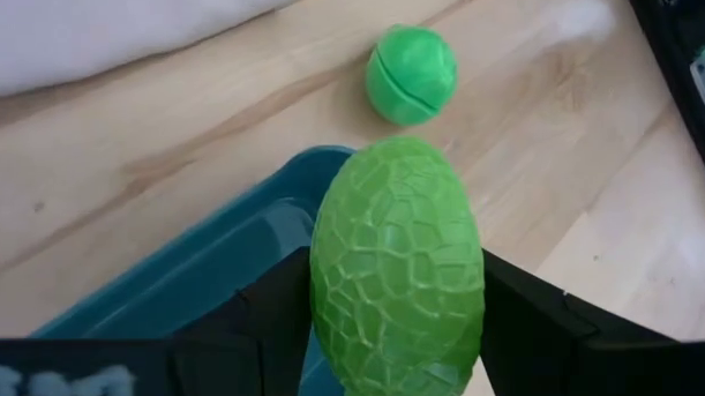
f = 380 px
> Which lies at the greater depth: pixel x=237, y=68 or the pale yellow-green fruit near x=397, y=270?
A. pixel x=237, y=68
B. the pale yellow-green fruit near x=397, y=270
A.
> distance from camera to pixel x=470, y=214?
A. 14.6 cm
B. 7.9 cm
C. 27.0 cm
B.
> how far apart pixel x=357, y=86 and the pale yellow-green fruit near x=397, y=270
A. 16.5 cm
B. 3.4 cm
C. 5.8 cm
D. 9.8 cm
A.
> How far is pixel x=357, y=86 from me, looking through this camera?
A. 21.7 cm
B. 10.3 cm
C. 96.3 cm
D. 45.8 cm
A.
> Estimate depth: pixel x=659, y=201.
A. 35.9 cm
B. 8.3 cm
C. 17.2 cm
D. 74.8 cm
A.
> Depth reading at pixel x=163, y=209?
A. 34.9 cm
B. 16.5 cm
B.
